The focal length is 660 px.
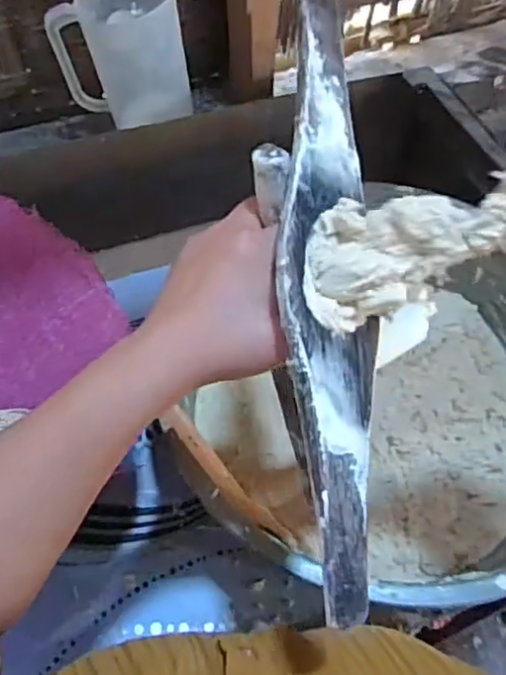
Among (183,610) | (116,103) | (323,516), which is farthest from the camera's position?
(116,103)

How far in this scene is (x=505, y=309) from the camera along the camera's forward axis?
718 mm

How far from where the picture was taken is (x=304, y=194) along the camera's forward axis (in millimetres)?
306

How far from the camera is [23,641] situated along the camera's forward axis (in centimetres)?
60.8

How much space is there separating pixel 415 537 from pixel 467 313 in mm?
261

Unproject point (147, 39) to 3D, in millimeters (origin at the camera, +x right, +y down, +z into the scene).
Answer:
(-117, -330, 713)

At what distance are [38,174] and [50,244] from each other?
160 mm

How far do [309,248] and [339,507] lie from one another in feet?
0.374

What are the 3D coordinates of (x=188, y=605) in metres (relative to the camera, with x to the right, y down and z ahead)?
(-0.063, 0.259, 0.646)

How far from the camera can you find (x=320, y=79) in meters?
0.327

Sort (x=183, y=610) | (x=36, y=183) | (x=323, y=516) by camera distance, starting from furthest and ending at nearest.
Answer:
(x=36, y=183), (x=183, y=610), (x=323, y=516)

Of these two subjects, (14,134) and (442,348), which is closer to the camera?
(442,348)

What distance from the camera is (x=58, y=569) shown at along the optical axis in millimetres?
650

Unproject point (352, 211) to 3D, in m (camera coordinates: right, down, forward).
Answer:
(0.044, -0.057, 0.299)

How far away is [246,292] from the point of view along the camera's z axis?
0.318 meters

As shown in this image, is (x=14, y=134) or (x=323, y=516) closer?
(x=323, y=516)

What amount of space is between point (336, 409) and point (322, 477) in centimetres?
3.0

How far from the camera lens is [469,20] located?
1.017 m

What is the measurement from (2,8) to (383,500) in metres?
0.663

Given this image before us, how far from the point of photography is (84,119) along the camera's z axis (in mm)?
870

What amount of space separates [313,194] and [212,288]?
67 millimetres

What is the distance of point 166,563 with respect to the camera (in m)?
0.666

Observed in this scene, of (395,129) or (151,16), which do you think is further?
(395,129)
